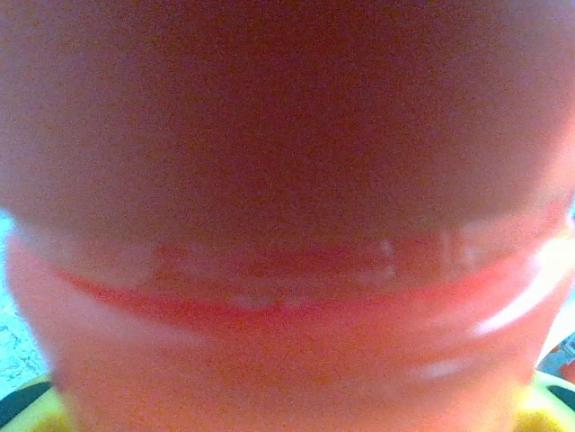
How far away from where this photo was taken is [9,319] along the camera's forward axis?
1.294ft
